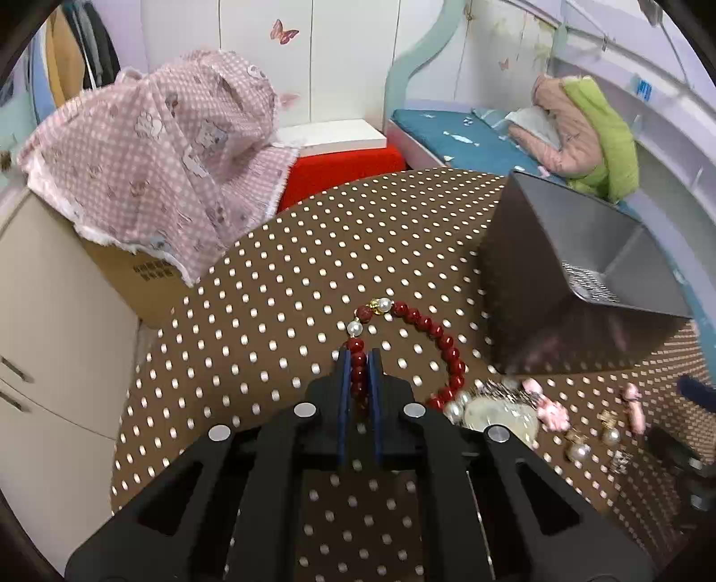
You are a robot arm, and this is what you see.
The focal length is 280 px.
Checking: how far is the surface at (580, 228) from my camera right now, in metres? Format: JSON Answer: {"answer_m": 0.147}
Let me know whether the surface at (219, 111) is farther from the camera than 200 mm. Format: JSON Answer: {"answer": true}
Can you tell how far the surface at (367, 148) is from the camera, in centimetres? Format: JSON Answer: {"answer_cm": 103.7}
